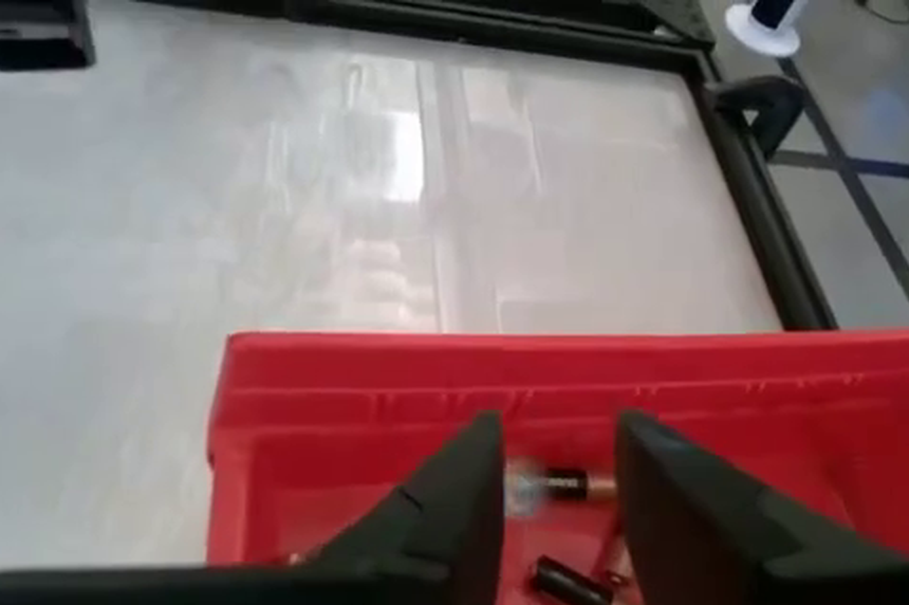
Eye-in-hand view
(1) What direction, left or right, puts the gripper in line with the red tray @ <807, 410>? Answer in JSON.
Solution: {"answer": "right"}
